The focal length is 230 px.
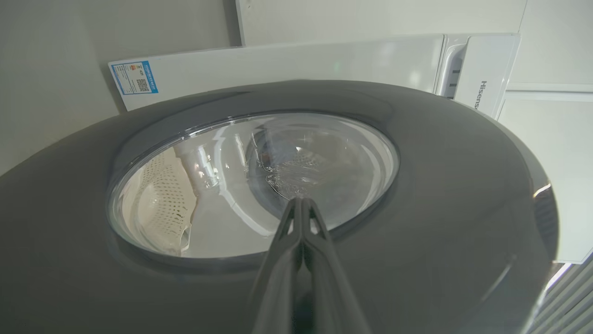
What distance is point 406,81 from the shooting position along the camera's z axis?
0.412 m

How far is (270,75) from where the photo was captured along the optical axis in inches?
17.29

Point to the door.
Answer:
[440, 195]

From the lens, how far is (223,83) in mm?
441

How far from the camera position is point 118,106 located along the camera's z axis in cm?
49.7

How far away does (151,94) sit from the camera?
47.6cm

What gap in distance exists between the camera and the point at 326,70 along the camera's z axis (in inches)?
16.65
